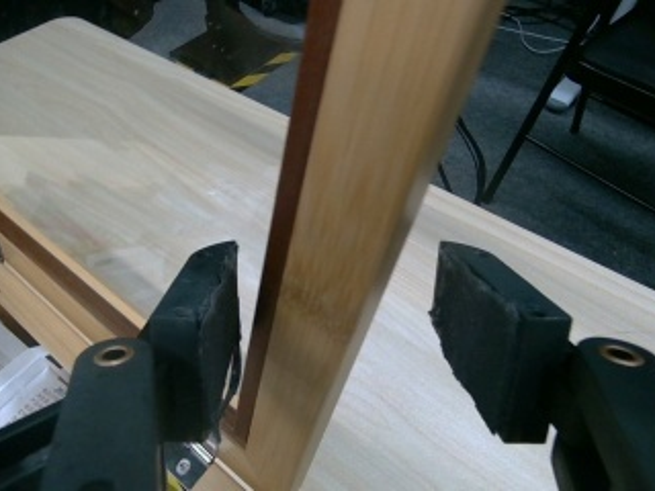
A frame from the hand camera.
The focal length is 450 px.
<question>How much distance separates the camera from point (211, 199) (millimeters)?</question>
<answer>Its depth is about 319 millimeters.</answer>
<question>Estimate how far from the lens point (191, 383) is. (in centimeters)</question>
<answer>The depth is 7 centimeters.</answer>
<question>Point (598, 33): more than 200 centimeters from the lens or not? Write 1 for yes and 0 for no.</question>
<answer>0</answer>
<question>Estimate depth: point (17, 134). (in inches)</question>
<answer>It's 14 inches away.</answer>
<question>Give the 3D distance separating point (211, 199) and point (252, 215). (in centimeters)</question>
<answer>Roughly 3 centimeters.</answer>
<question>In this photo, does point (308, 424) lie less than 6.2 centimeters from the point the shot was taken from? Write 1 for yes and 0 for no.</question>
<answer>0</answer>
